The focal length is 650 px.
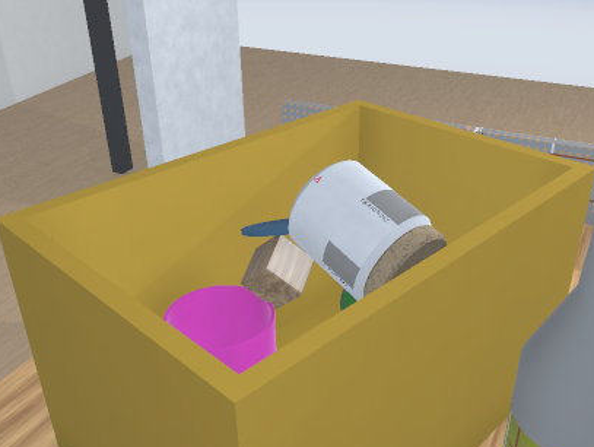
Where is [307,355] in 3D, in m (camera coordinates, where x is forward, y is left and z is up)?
(0.323, -0.005, -0.066)

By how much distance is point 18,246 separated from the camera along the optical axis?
1.461ft

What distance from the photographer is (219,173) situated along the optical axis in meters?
0.57

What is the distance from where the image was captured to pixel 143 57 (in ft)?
8.00

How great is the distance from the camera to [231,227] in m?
0.60

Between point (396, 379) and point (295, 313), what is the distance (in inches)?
12.69

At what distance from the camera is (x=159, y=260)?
0.56 metres

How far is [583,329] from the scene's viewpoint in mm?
330

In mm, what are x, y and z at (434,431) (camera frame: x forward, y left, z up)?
(469, -100, -152)

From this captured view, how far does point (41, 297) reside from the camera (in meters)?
0.45

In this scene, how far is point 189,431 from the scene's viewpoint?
13.58 inches

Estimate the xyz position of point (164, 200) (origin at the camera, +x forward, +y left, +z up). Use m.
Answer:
(0.541, 0.108, 0.018)

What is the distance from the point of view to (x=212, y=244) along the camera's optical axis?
0.59 metres
